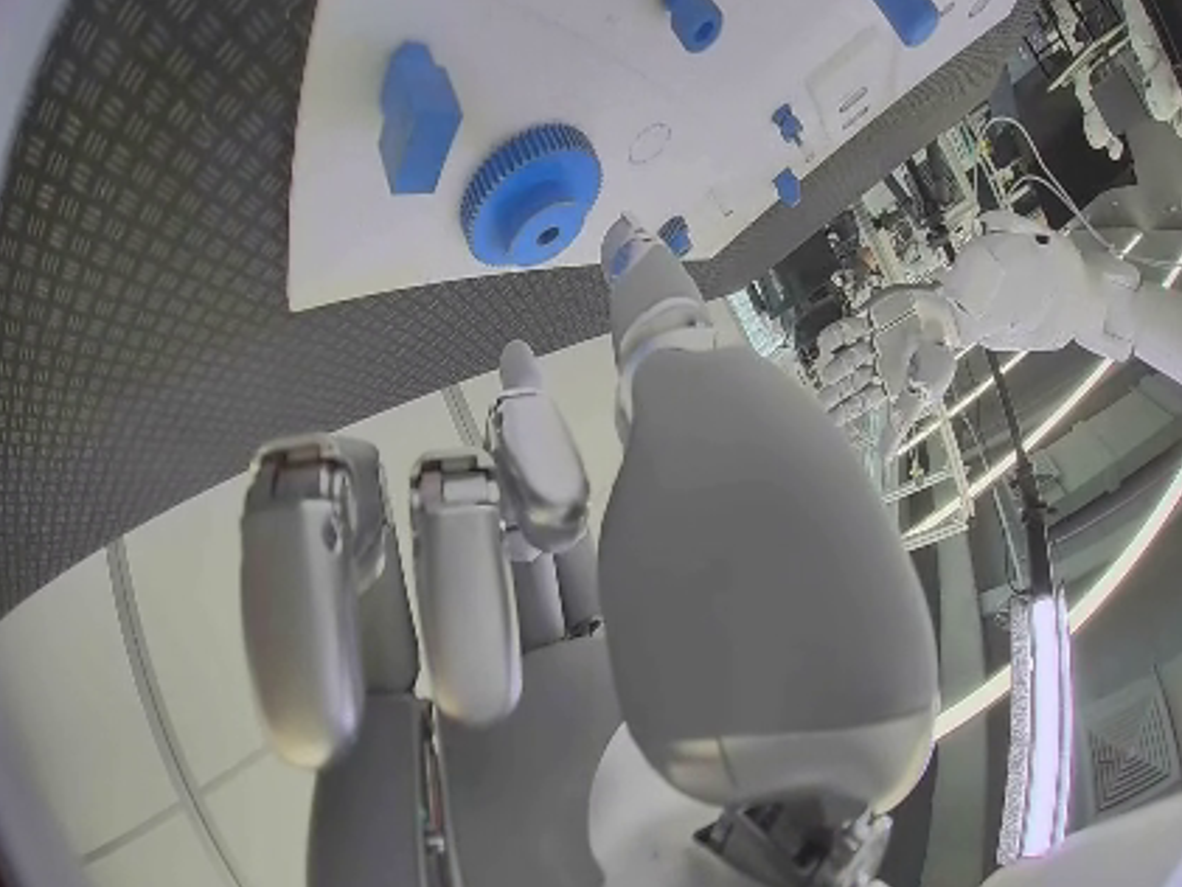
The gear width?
Approx. 5.4 cm

